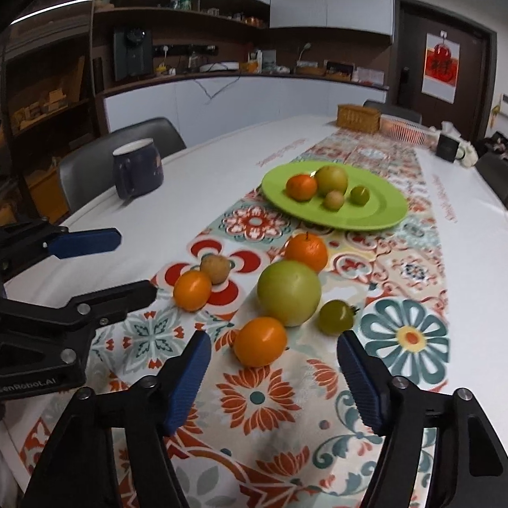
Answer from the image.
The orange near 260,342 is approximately 0.037m in width.
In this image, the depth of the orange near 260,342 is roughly 0.150m.
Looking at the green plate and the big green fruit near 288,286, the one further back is the green plate.
